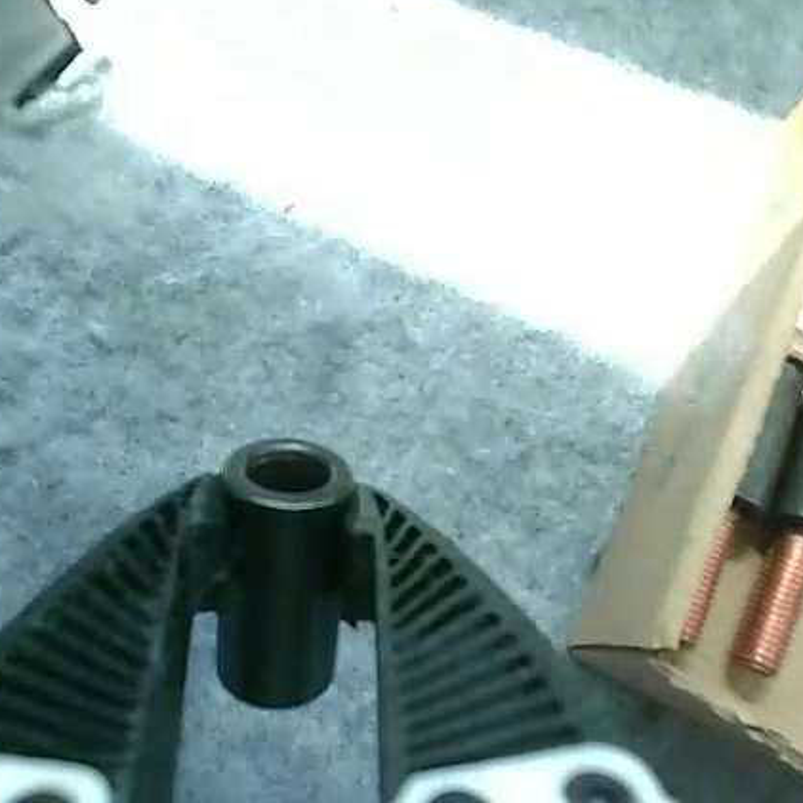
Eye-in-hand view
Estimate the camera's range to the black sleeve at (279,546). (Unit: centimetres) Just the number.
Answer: 11
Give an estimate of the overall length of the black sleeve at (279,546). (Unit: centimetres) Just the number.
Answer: 4
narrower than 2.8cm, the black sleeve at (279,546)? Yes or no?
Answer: yes
